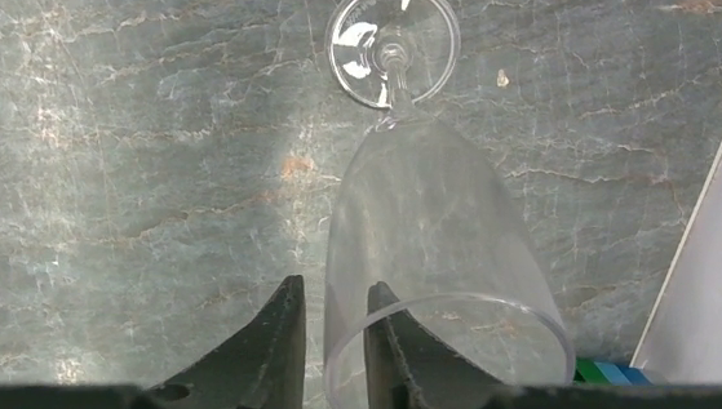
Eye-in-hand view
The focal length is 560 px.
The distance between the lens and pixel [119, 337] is 34.4 cm.
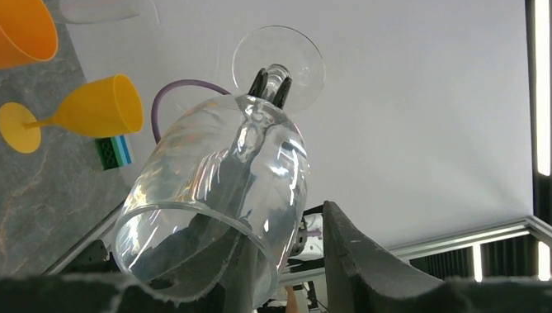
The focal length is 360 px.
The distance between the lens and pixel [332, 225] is 11.1 cm.
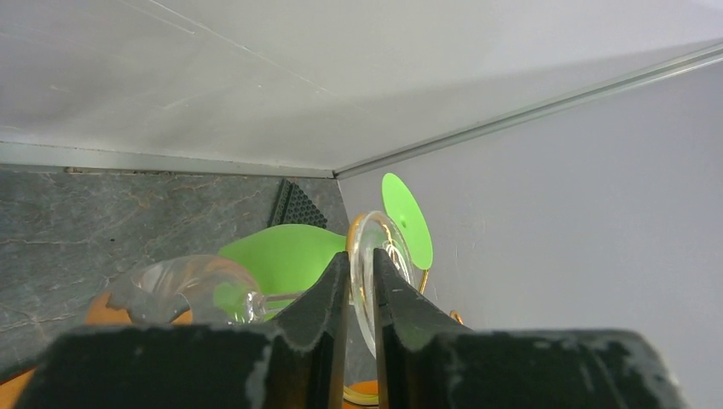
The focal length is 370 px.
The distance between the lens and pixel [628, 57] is 61.9 cm.
